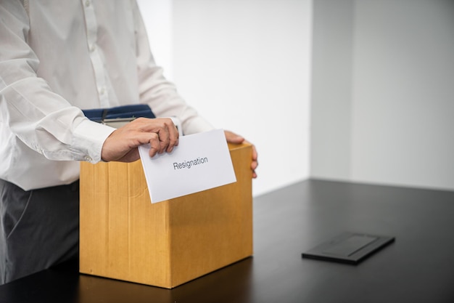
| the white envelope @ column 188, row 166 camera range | 2.18 m |
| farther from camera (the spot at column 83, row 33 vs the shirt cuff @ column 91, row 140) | the spot at column 83, row 33 |
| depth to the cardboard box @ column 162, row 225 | 2.22 m |
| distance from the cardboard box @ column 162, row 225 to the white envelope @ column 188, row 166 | 0.16 m |
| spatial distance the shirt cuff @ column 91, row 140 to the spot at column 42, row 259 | 0.56 m |
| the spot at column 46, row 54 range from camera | 2.57 m |
